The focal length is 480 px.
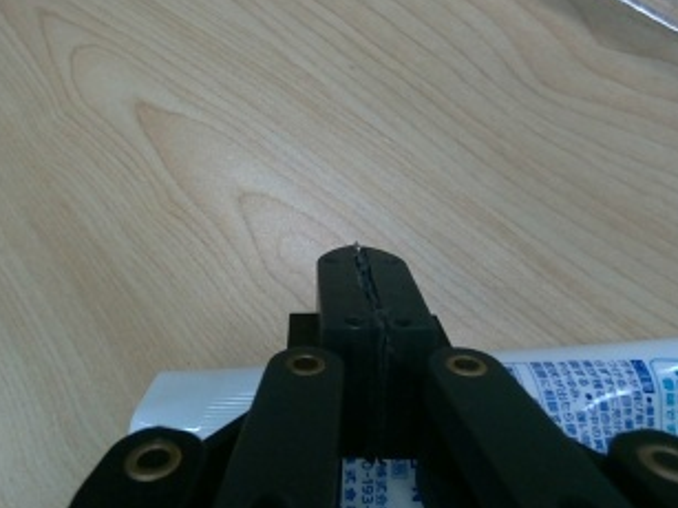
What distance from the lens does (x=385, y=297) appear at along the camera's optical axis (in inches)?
3.45

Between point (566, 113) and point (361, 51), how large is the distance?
7.0 cm

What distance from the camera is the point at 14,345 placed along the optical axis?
0.139m

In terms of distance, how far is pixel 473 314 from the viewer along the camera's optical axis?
132mm

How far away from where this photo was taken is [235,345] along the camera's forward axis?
13.4cm

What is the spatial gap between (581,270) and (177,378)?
4.51 inches

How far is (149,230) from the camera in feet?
0.491

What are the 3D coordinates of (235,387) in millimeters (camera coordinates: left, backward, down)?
(25, -112, 31)

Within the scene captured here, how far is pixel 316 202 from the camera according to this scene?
149 mm

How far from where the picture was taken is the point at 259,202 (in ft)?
0.493

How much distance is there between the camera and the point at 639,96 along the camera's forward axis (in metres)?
0.153

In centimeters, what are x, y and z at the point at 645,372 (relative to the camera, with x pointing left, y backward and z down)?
(-6.1, -9.8, 2.4)

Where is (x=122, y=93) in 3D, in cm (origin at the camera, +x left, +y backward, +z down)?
(7.9, -17.1, -5.8)

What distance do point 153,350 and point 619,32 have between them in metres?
0.180

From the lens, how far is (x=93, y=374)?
0.440 ft

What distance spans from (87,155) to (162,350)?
7.7 centimetres

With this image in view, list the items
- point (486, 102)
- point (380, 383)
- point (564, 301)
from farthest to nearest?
point (486, 102), point (564, 301), point (380, 383)

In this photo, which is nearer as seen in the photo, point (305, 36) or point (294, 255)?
point (294, 255)

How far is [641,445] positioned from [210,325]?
0.351 feet

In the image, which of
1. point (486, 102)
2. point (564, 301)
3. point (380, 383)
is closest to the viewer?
point (380, 383)

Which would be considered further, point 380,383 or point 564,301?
point 564,301

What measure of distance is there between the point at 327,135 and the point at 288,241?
3.9cm

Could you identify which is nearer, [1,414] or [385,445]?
[385,445]
